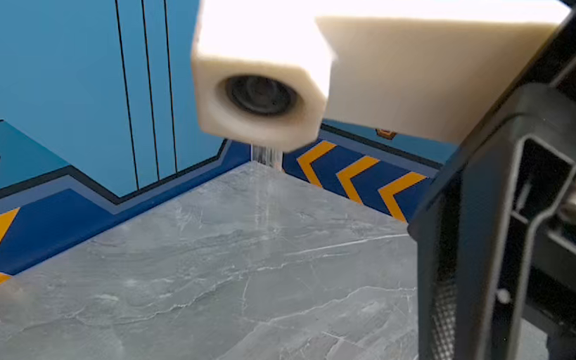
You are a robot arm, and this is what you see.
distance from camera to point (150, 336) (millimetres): 469
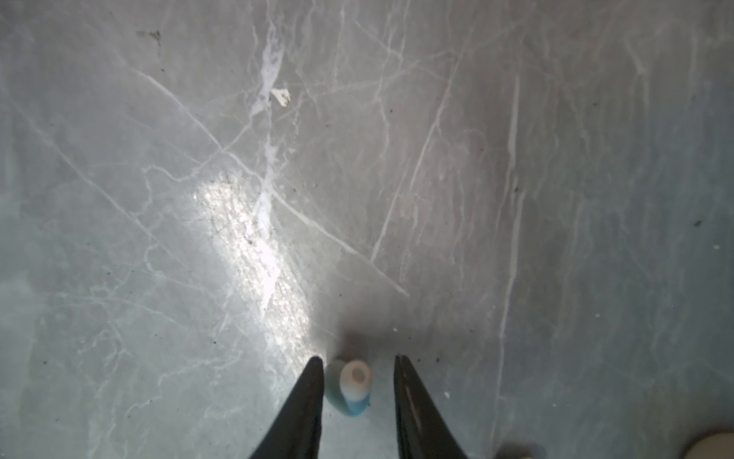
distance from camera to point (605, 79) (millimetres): 98
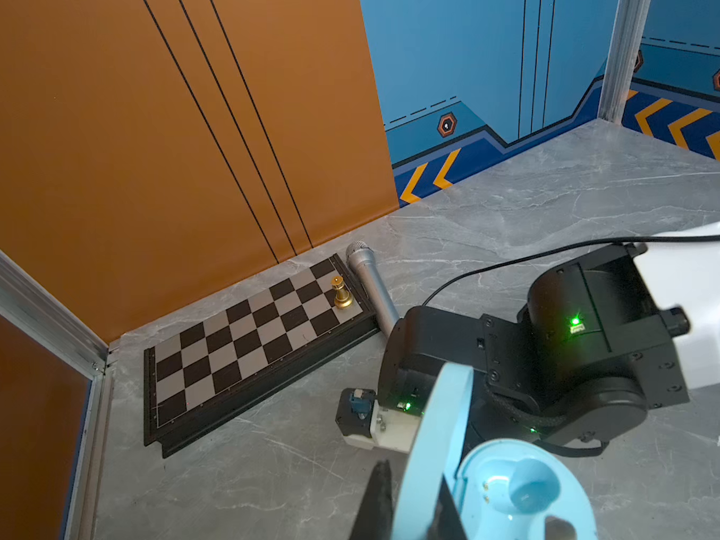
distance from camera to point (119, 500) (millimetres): 462
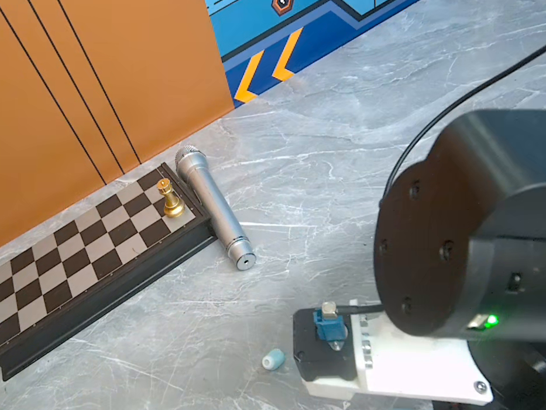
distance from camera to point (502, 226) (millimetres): 121
